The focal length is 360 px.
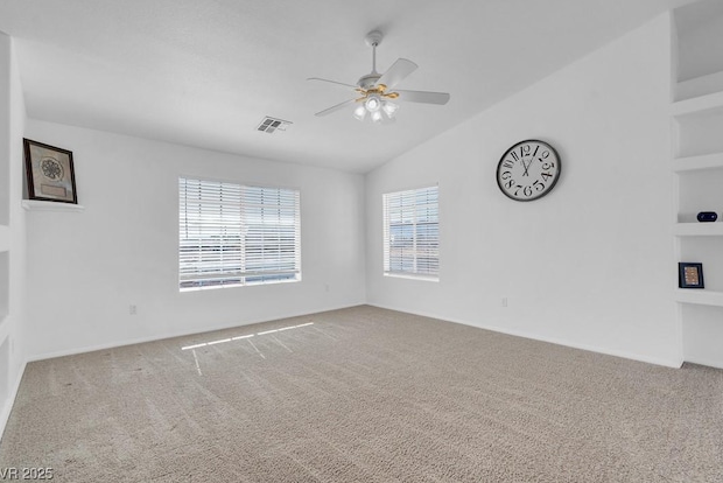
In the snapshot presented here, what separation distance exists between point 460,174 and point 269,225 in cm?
295

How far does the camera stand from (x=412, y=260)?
596 cm

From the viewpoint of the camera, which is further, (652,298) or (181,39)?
(652,298)

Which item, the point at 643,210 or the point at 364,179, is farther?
the point at 364,179

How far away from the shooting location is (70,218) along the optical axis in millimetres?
3953

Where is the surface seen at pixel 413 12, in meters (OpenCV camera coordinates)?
(0.40, -1.77, 2.80)

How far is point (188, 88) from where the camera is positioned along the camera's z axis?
136 inches

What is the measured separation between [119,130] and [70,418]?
3082 millimetres

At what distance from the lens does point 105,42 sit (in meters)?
2.71

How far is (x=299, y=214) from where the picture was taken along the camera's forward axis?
5942mm

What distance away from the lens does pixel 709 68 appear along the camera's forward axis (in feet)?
11.7

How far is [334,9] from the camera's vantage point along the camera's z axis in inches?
105

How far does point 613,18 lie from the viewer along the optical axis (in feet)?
10.9

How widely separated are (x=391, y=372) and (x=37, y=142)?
163 inches

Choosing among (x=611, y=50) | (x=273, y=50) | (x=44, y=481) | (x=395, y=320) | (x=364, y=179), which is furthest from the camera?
(x=364, y=179)

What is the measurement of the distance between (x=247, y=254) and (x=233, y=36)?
10.6 ft

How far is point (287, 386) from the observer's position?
305cm

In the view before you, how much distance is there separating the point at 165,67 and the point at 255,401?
9.36 feet

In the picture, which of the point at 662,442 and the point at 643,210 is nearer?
the point at 662,442

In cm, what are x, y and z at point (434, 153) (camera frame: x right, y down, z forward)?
(109, -132, 547)

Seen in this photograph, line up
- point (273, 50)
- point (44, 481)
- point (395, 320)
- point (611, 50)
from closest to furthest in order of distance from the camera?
point (44, 481), point (273, 50), point (611, 50), point (395, 320)

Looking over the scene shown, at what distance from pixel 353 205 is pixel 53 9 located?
185 inches

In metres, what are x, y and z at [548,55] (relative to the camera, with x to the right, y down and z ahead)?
(1.94, -1.93, 3.77)
